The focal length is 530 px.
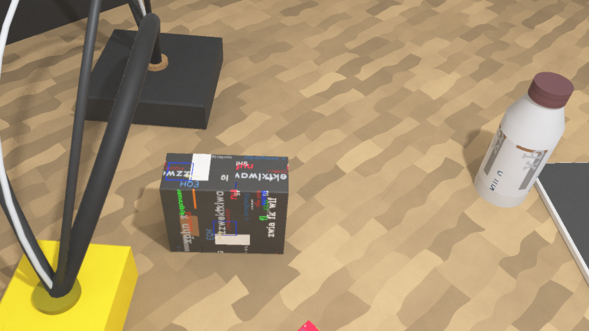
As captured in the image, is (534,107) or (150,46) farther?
(534,107)

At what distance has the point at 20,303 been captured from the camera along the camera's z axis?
0.34 m

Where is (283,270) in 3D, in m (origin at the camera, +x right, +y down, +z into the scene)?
(-0.009, 0.083, 0.417)

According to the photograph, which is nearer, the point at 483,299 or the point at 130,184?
the point at 483,299

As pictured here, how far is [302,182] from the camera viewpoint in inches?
19.03

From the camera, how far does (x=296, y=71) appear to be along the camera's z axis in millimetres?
602

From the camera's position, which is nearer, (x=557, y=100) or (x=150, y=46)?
(x=150, y=46)

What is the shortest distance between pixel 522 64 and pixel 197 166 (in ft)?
1.49

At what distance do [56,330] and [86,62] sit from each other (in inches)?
6.74

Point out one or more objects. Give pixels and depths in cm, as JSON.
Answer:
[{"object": "bottle", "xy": [524, 141], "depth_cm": 42.4}, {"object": "box", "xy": [225, 203], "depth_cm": 37.9}]

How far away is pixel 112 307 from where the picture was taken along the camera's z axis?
0.34m

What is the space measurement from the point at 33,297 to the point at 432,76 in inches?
18.46

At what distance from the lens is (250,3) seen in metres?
0.70

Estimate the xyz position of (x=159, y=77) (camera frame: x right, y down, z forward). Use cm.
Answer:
(-13.5, -8.8, 52.6)

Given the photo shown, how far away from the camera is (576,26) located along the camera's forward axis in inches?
28.18

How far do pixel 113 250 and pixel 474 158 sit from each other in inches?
13.68

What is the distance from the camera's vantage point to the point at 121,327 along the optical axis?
36.9 cm

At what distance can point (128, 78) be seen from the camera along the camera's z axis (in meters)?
0.33
